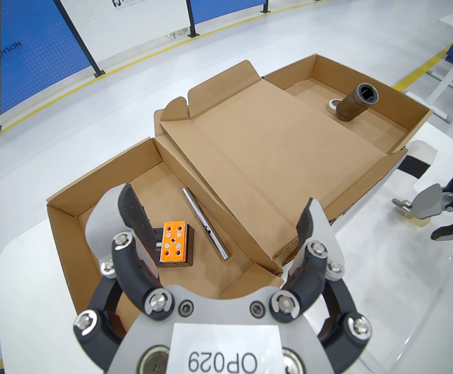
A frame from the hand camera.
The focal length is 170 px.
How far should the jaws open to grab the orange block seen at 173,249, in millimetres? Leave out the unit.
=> 33
